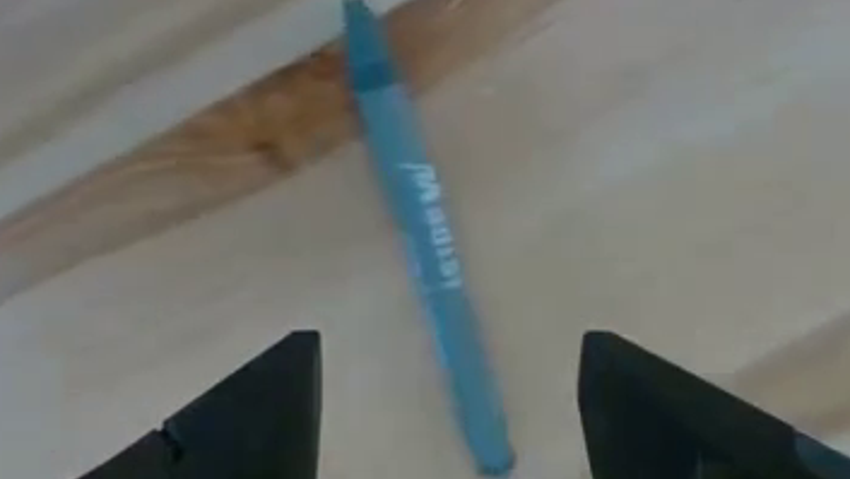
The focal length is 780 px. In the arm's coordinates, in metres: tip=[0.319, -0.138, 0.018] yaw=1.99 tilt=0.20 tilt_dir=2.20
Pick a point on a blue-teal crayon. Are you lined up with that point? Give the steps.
Blue-teal crayon: at (422, 253)
Where the gripper would land: (417, 293)
Gap right in the image: about 0.001 m
Gap up in the image: about 0.008 m
Image right, in the arm's axes = (cos(yaw), sin(yaw)) = (cos(1.99), sin(1.99)) = (-0.407, 0.913)
Image up, in the arm's axes = (-sin(yaw), cos(yaw)) = (-0.913, -0.407)
Move = gap right * image right + gap up * image up = 0.001 * (-0.407, 0.913) + 0.008 * (-0.913, -0.407) = (-0.008, -0.002) m
New position = tip + move = (0.319, -0.138) + (-0.008, -0.002) = (0.311, -0.140) m
Length of the move = sqrt((-0.008)^2 + (-0.002)^2) = 0.008 m
Lined up (within 0.02 m)? 0.008 < 0.02, so yes
